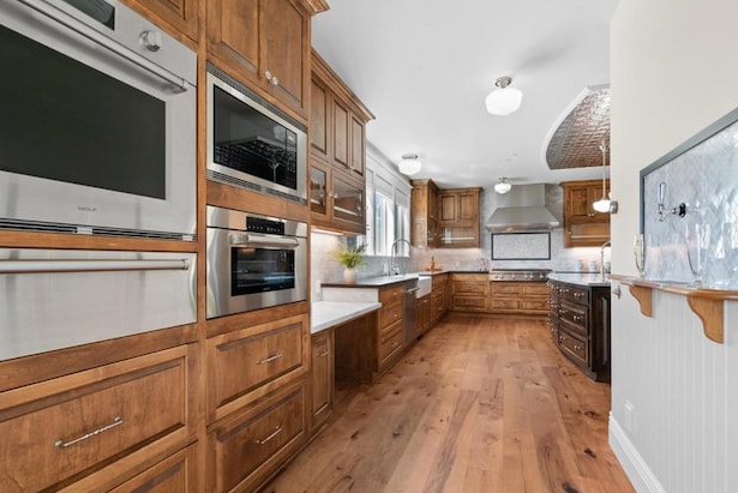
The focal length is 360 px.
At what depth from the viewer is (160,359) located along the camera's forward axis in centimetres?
118

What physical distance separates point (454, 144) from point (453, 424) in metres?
3.40

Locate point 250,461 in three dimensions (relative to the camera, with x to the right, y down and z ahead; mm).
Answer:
(-530, 960, 1610)

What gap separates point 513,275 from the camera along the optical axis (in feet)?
22.0

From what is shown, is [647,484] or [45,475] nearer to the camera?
[45,475]

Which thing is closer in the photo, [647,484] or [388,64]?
[647,484]

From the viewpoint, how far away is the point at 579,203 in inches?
266

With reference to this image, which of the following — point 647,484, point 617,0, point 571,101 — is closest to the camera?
point 647,484

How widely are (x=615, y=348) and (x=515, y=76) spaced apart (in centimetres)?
213

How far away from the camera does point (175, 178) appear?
1239 millimetres

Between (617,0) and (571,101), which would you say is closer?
(617,0)

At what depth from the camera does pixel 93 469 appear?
39.2 inches

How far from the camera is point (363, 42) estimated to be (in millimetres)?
2462

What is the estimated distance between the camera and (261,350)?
1.67m

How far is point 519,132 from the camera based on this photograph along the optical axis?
418cm

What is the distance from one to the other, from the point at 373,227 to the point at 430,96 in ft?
7.00

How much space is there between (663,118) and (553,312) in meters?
3.56

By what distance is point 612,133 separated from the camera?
2.25m

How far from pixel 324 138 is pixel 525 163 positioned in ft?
13.4

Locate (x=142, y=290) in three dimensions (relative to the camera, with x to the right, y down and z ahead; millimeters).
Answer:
(-699, 137, 1120)

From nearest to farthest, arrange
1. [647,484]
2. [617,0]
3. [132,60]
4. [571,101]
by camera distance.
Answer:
[132,60] < [647,484] < [617,0] < [571,101]

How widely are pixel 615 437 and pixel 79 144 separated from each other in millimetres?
2807

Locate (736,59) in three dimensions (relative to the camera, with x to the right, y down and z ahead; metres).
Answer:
(1.08, -0.55, 1.05)
